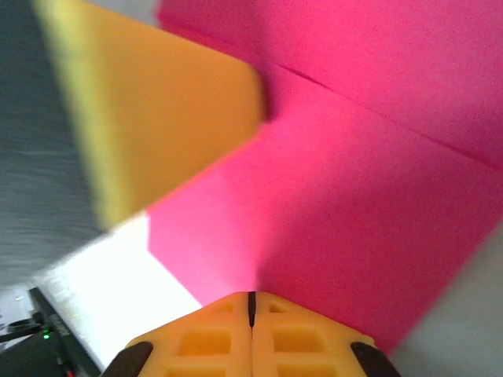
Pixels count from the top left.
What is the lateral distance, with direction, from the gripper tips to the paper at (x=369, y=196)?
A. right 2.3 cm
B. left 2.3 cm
A.
